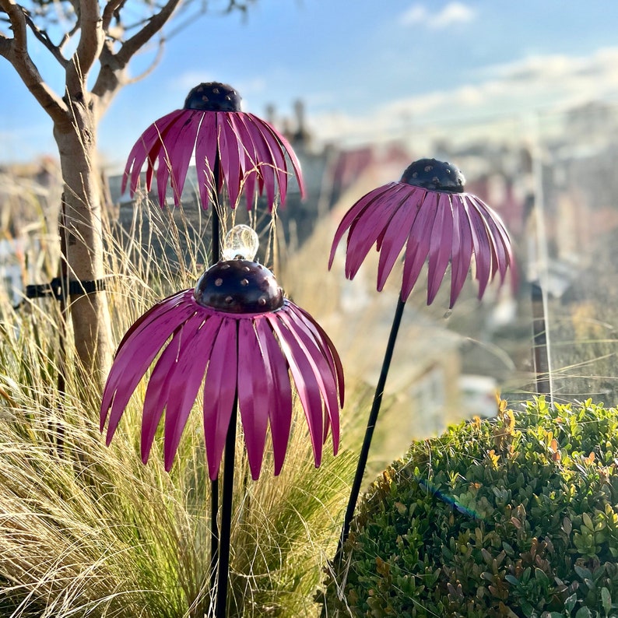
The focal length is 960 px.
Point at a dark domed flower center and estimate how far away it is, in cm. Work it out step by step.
Position in the image: (239, 288)
Opposite edges: (197, 285), (282, 292)
Apparent size = sqrt((282 - 197)**2 + (292 - 285)**2) = 85 px
True size ~ 6.6 cm
Distance = focal length * true size / apparent size = 960 * 6.6 / 85 = 74.5 cm
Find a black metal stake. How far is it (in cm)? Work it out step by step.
Position in the image: (370, 427)
Opposite edges: (337, 558), (400, 296)
Apparent size = sqrt((400 - 337)**2 + (558 - 296)**2) = 269 px
True size ~ 26.4 cm
Distance = focal length * true size / apparent size = 960 * 26.4 / 269 = 94.2 cm
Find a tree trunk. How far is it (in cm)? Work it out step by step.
Position in the image: (84, 242)
Opposite edges: (77, 97), (98, 389)
Apparent size = sqrt((98 - 77)**2 + (389 - 97)**2) = 293 px
True size ~ 35.0 cm
Distance = focal length * true size / apparent size = 960 * 35.0 / 293 = 114.7 cm
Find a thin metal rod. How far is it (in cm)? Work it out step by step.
Position in the image: (216, 481)
Opposite edges: (210, 593), (216, 151)
Apparent size = sqrt((216 - 210)**2 + (593 - 151)**2) = 442 px
True size ~ 40.9 cm
Distance = focal length * true size / apparent size = 960 * 40.9 / 442 = 88.8 cm
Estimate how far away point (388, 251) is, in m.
0.876
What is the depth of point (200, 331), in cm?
73.2
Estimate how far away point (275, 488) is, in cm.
109.7
